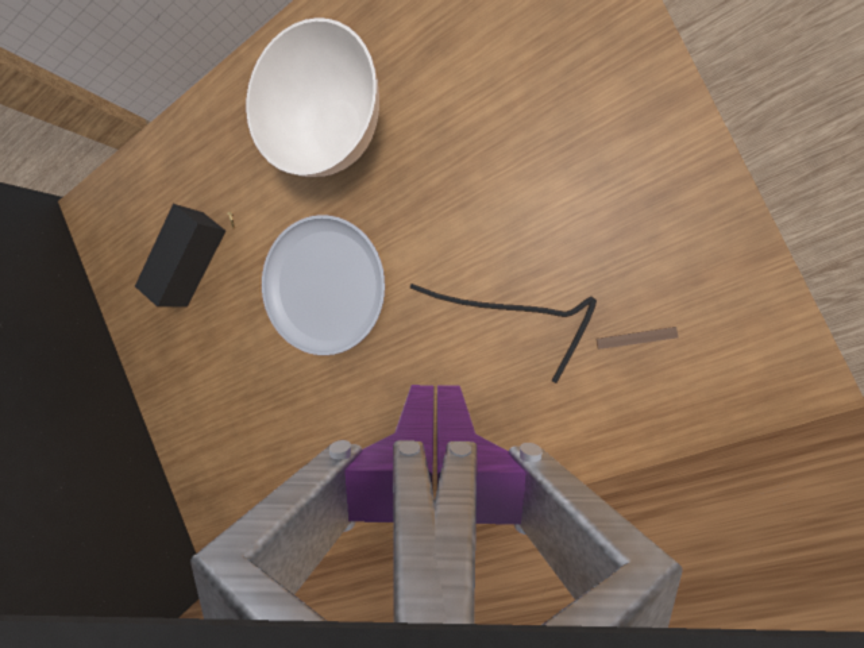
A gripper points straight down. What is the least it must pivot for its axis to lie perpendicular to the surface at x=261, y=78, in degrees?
76°.
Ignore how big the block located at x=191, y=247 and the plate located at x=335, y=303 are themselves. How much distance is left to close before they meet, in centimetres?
9 cm.
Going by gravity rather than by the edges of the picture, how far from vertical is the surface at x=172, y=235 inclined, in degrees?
90°.
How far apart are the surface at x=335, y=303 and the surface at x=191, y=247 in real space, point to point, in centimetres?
22 cm.
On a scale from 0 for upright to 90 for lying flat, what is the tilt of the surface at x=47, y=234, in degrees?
0°.
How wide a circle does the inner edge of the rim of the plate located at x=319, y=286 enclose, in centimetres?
17 cm.
